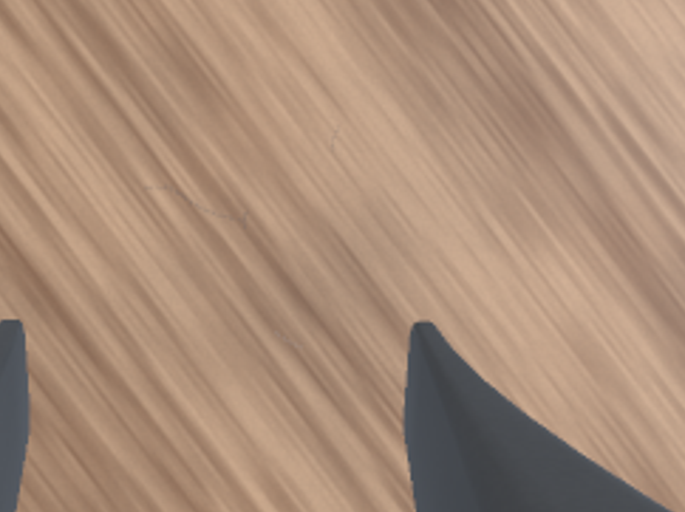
Prompt: What's the range from the camera to the point at <476, 329> (cm)?
Response: The depth is 26 centimeters.

Prompt: For this image, determine the depth of the point at <284, 236>. Give it in cm.
Response: About 25 centimeters from the camera.

Prompt: What distance is the point at <63, 89> from the camera at (cm)?
Response: Approximately 25 centimeters.

Prompt: Does the point at <576, 272> fall at a range of less than 10 centimeters from the camera? Write 1 for yes and 0 for no.
Response: 0

Prompt: Estimate the distance that separates the point at <643, 403> and the point at <576, 272>. Give it in cm.
Response: Around 3 centimeters.

Prompt: Please determine how far apart the point at <542, 162> and the point at <284, 236> are. Give it in cm.
Response: I'd say 5 centimeters.

Prompt: What's the depth of the point at <542, 162> in this frame (cm)?
Response: 26 centimeters.

